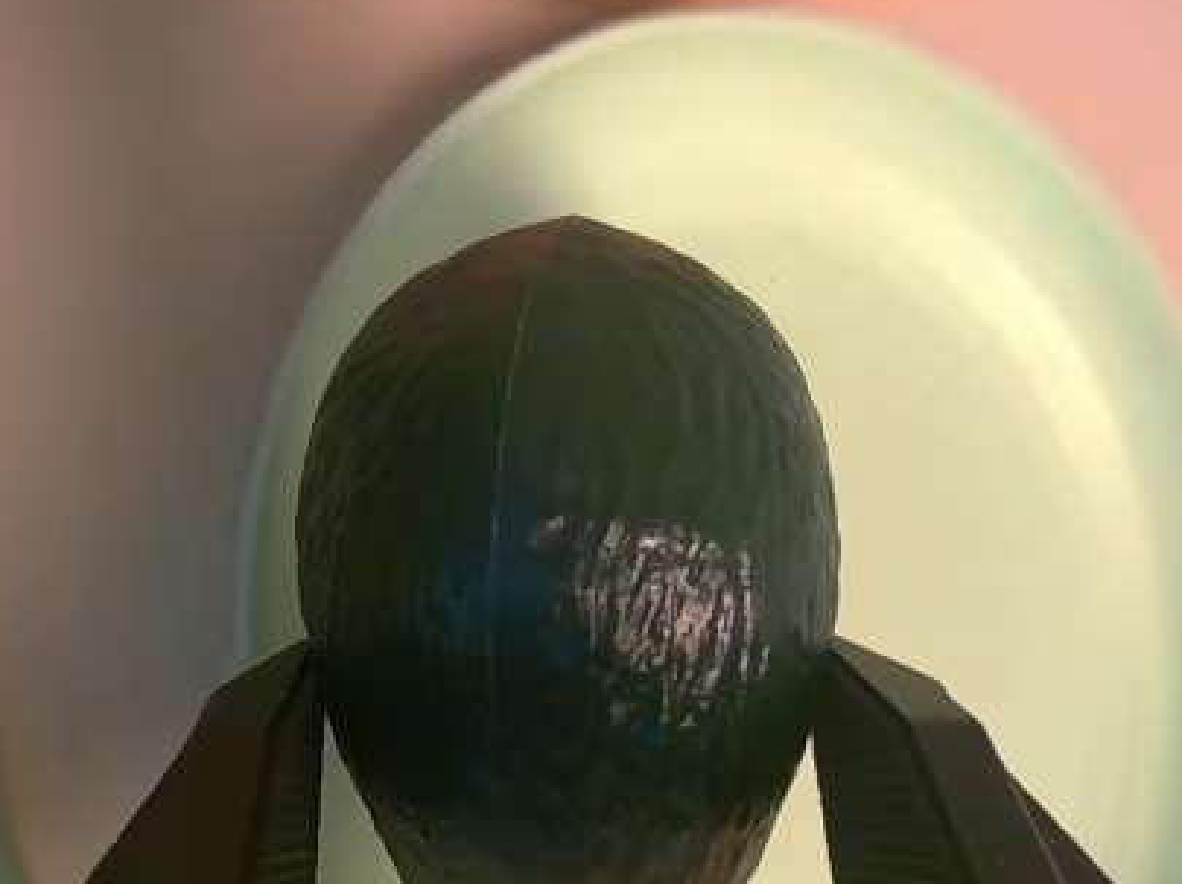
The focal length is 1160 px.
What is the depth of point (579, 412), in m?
0.098
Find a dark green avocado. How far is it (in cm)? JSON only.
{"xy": [573, 625], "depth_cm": 9.7}
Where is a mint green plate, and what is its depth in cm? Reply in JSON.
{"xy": [1017, 497], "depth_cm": 21.3}
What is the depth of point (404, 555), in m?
0.102
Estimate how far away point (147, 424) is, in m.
0.158
